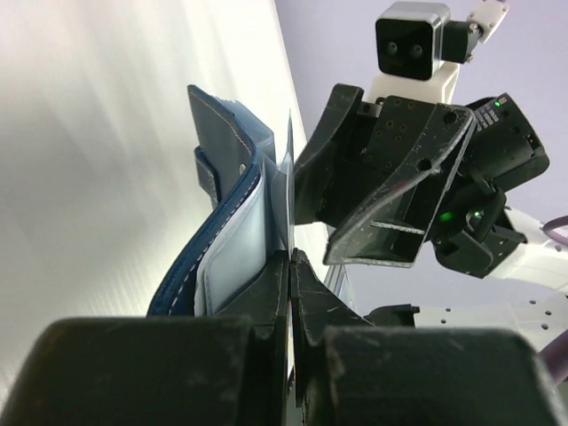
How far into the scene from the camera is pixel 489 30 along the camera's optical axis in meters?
0.22

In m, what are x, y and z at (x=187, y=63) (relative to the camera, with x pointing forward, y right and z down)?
(0.311, -0.091, -0.136)

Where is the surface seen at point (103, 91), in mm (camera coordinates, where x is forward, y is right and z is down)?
(213, -115, -76)

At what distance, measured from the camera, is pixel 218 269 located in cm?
10.1

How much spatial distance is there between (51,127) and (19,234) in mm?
59

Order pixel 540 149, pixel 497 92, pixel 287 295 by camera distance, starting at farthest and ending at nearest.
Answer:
1. pixel 497 92
2. pixel 540 149
3. pixel 287 295

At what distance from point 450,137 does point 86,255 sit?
0.700ft

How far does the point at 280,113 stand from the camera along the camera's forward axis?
0.55 meters

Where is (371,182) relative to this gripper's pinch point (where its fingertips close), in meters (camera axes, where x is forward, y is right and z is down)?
(0.091, 0.056, -0.041)

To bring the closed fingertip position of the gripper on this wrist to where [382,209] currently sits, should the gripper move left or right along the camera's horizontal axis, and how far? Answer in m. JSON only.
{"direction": "right", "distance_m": 0.051}

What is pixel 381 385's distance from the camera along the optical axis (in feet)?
0.10

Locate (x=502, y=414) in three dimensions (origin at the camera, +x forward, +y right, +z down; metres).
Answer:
(0.029, 0.018, 0.017)

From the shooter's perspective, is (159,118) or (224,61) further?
(224,61)

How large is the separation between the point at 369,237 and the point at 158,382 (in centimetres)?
17.7

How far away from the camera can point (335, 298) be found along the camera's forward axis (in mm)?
91

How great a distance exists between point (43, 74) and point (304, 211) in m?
0.16

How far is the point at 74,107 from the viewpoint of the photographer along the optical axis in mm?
192

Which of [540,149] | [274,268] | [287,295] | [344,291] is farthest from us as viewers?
[344,291]

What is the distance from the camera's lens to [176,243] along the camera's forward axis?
0.26m

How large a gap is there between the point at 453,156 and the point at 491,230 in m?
0.14

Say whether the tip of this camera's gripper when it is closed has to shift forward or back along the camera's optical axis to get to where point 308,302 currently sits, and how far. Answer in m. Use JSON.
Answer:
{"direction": "back", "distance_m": 0.061}

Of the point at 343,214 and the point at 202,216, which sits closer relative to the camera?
the point at 343,214

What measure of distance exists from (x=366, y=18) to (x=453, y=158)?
0.55 m

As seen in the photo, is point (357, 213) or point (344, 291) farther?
point (344, 291)

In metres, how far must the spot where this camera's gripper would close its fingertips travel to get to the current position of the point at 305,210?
0.09

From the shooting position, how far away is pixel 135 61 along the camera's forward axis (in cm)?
24.5

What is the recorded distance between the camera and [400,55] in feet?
0.77
